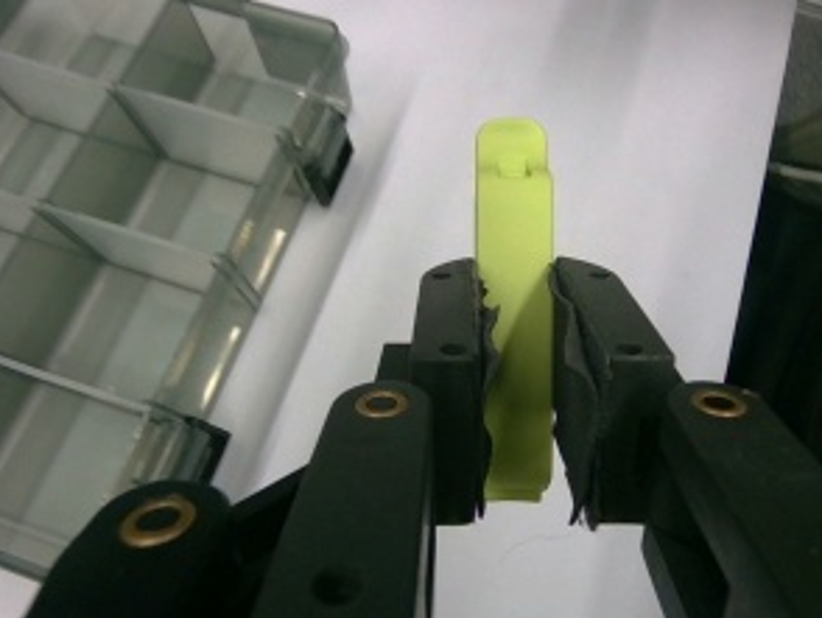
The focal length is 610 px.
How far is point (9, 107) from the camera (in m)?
0.242
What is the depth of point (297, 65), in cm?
23.8
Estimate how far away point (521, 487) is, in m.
0.097
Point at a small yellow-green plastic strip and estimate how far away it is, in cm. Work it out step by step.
Position in the image: (515, 191)
Endpoints: (514, 118), (514, 499)
Span in the image = 499 - 118 = 381 px
Actual span: about 6.1 cm
Distance from the camera = focal length * actual span / span in the image = 610 * 6.1 / 381 = 9.8 cm
